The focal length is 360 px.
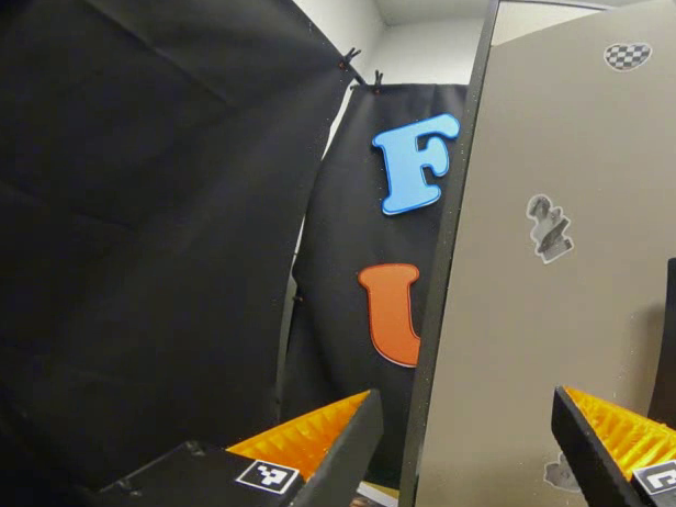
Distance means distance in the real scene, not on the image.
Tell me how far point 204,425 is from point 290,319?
17.95 inches

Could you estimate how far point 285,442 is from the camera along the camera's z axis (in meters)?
0.11

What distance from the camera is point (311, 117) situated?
994 millimetres

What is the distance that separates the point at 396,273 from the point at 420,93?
69.3cm

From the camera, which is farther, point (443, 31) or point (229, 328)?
point (443, 31)

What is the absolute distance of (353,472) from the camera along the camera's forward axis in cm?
10.7

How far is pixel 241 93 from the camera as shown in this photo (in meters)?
0.78

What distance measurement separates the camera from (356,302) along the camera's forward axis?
3.223 ft

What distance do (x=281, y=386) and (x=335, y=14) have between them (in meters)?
1.90

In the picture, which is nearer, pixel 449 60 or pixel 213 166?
pixel 213 166

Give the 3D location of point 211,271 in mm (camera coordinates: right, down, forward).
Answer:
(-307, 49, 799)

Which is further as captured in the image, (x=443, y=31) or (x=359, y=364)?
(x=443, y=31)

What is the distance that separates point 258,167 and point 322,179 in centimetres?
27.3

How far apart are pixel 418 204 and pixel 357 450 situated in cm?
92.5

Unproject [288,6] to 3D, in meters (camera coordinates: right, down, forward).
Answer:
(-0.233, -0.774, 0.776)

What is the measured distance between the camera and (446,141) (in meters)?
0.97

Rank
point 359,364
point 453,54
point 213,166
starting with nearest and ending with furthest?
point 213,166
point 359,364
point 453,54

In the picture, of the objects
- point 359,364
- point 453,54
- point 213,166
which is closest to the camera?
point 213,166

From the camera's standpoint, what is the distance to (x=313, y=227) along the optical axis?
1.07 metres

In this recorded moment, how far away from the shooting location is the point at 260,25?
73.5 cm

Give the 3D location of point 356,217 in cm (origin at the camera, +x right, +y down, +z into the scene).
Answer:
(5.1, -11.8, 103.1)

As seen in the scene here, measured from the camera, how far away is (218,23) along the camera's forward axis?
0.64 metres

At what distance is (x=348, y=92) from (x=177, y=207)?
0.77m
